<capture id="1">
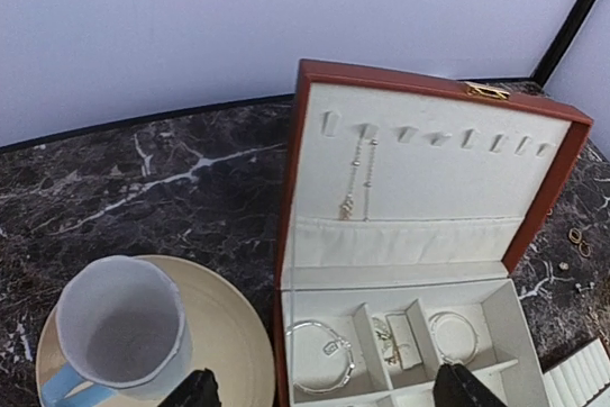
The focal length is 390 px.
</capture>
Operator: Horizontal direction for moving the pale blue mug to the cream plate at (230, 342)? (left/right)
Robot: right
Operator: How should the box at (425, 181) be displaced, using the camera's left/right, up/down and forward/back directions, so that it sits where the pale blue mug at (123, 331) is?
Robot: left by 9.1 in, down by 4.6 in, back by 0.7 in
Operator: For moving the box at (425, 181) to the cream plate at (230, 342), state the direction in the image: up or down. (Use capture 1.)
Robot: down
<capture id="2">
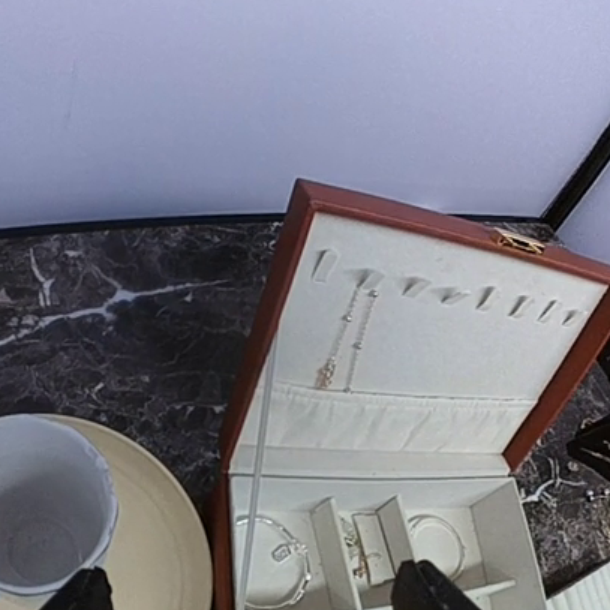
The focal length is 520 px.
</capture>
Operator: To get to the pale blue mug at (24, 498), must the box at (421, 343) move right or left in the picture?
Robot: left
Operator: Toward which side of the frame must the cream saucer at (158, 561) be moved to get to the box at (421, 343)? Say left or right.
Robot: right
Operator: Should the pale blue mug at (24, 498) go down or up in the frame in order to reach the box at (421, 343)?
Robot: up
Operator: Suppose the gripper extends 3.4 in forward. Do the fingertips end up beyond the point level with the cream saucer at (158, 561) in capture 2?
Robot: no
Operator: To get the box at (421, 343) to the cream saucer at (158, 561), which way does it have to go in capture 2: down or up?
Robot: down
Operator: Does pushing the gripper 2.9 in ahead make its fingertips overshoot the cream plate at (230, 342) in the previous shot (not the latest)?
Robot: no
